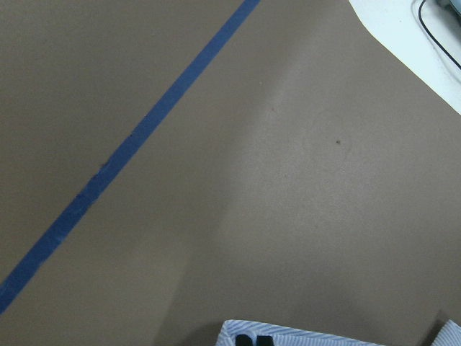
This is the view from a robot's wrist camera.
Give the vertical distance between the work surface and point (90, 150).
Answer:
0 millimeters.
